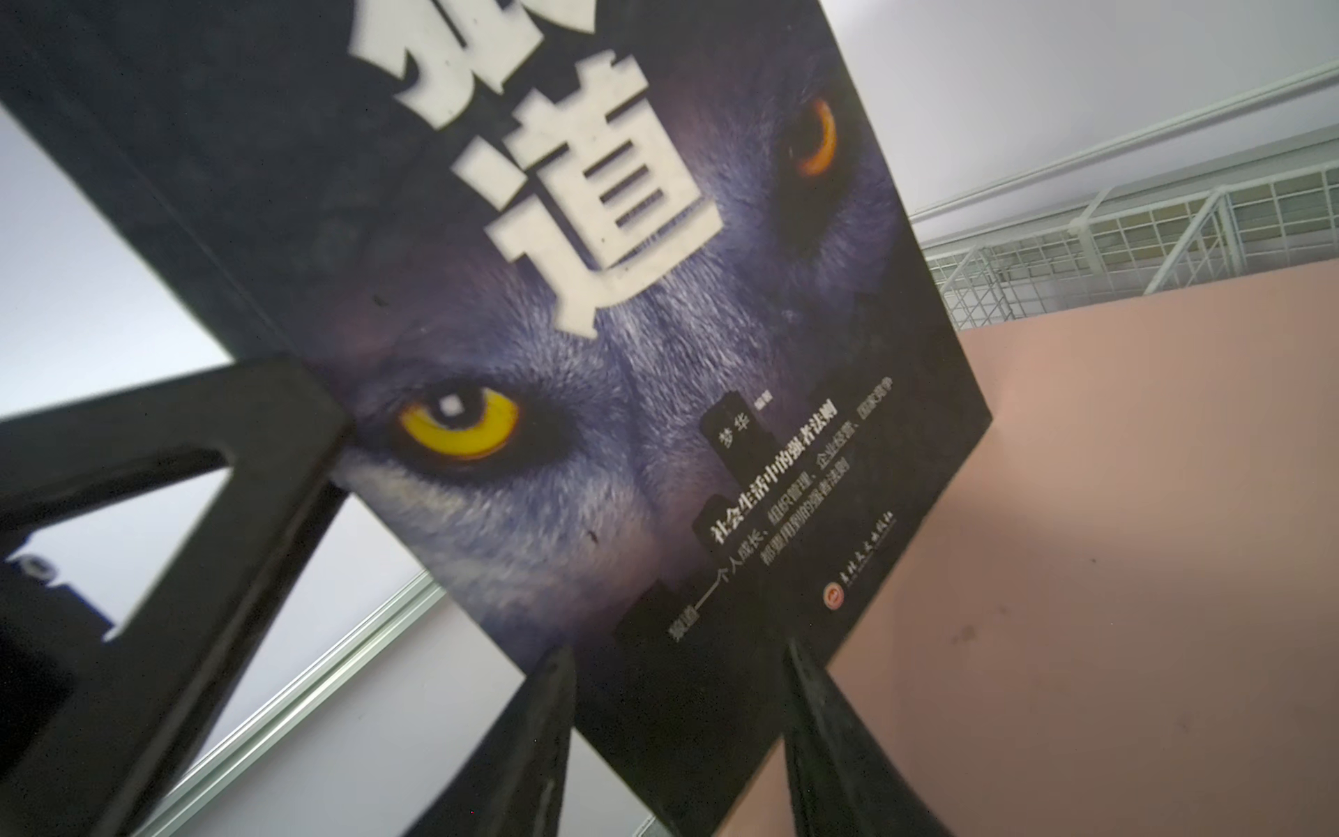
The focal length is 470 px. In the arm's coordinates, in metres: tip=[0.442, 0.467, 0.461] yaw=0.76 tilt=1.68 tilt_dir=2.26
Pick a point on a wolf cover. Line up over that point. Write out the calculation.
Wolf cover: pixel (614, 361)
Where the gripper would land: (778, 806)
Gap right in the picture ~ 0.019 m (as if seen from straight overhead; perspective puts the point's pixel left of the landing spot)
Gap up in the picture ~ 0.029 m
Picture right, in the arm's axes = (cos(yaw), sin(yaw)) = (cos(0.76), sin(0.76)) = (0.725, 0.689)
Picture up, in the arm's axes = (-sin(yaw), cos(yaw)) = (-0.689, 0.725)
Move = gap right * picture right + gap up * picture up = 0.019 * (0.725, 0.689) + 0.029 * (-0.689, 0.725) = (-0.006, 0.034) m
New position = tip + move = (0.442, 0.467) + (-0.006, 0.034) = (0.436, 0.501) m
Distance to move = sqrt((-0.006)**2 + 0.034**2) = 0.035 m
Already lined up (within 0.02 m)? 0.035 >= 0.02, so no
